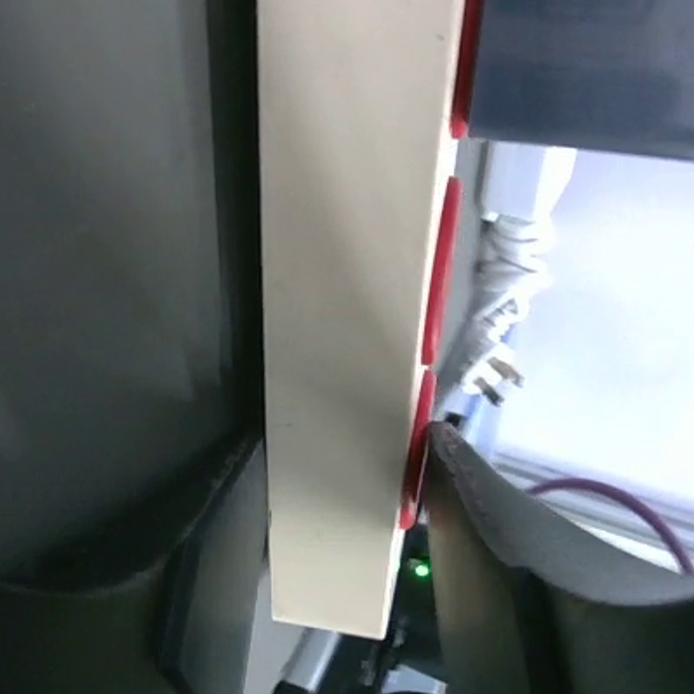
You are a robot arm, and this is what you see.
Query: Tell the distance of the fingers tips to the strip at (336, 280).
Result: ~4.6 cm.
